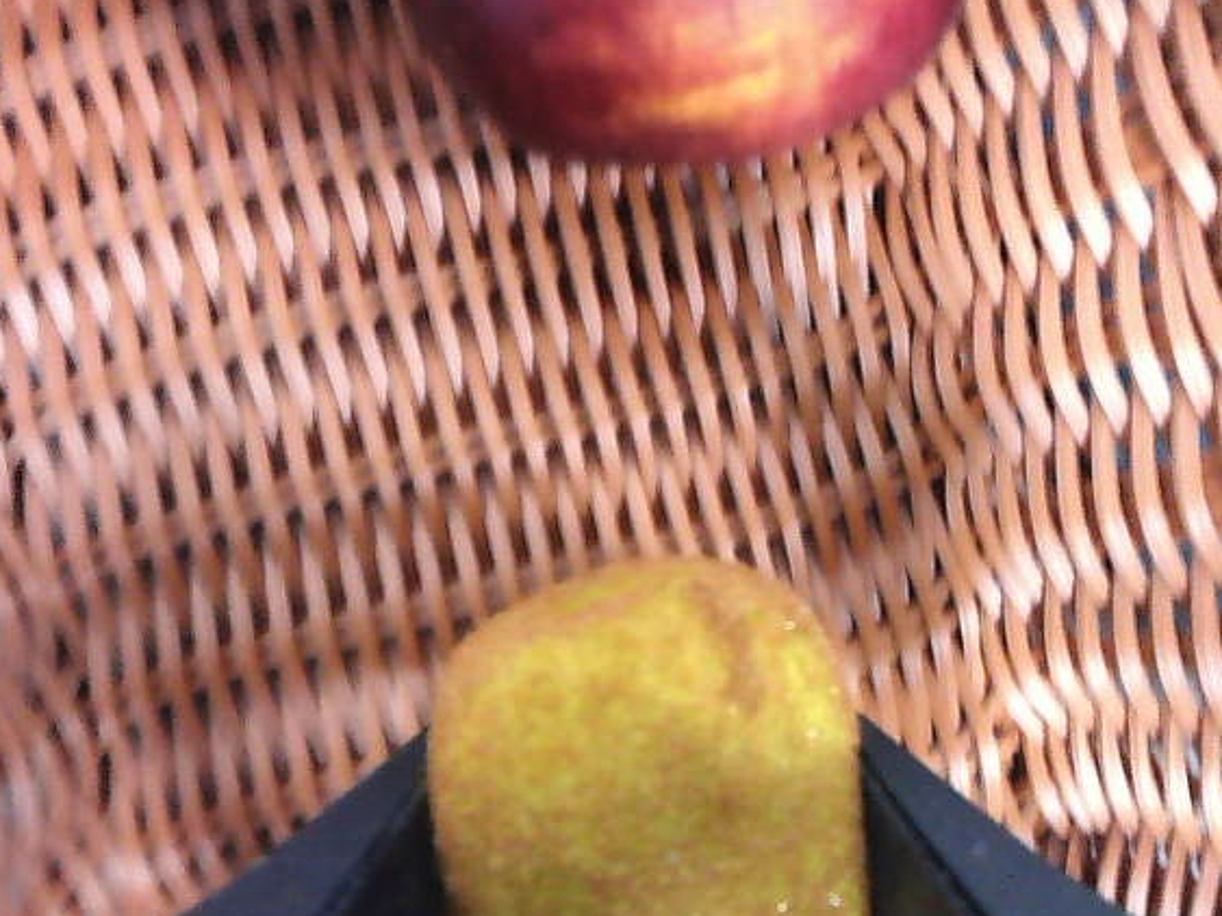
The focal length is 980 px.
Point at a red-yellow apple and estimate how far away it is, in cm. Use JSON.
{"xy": [595, 74], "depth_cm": 10.2}
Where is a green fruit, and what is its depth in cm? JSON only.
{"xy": [643, 749], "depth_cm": 9.2}
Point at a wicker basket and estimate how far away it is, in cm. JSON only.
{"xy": [320, 370], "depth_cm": 14.2}
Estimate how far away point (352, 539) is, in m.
0.14
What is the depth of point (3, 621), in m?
0.14
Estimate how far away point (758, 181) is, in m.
0.14
